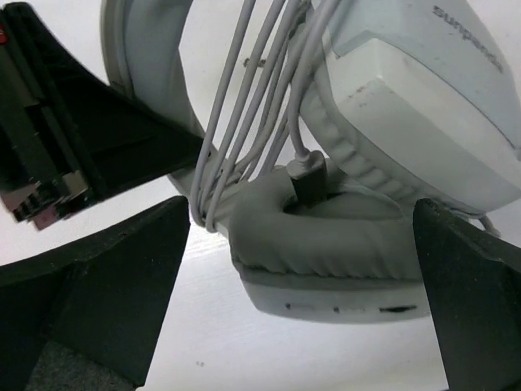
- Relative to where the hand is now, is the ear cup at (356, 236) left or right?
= right
